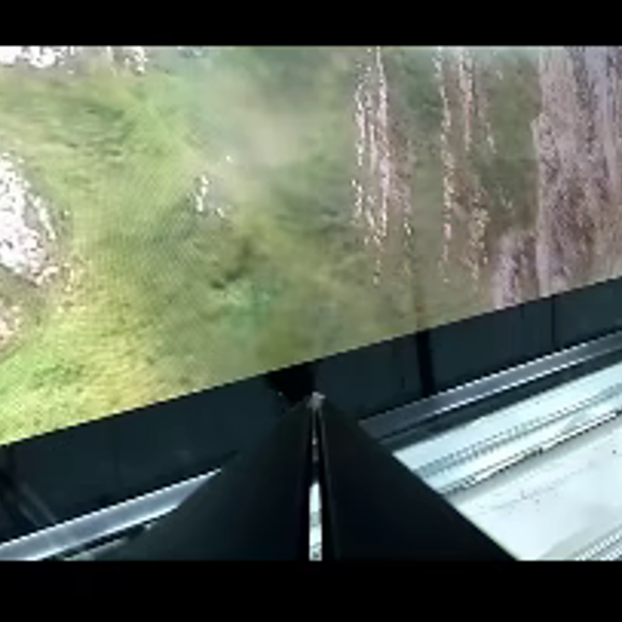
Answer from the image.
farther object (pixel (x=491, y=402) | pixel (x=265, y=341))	pixel (x=491, y=402)
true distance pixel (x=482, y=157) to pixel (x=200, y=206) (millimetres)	191
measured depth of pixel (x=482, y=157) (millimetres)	444
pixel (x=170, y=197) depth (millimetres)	330
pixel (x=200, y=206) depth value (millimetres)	340
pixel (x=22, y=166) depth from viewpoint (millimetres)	294
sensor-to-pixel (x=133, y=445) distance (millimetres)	337
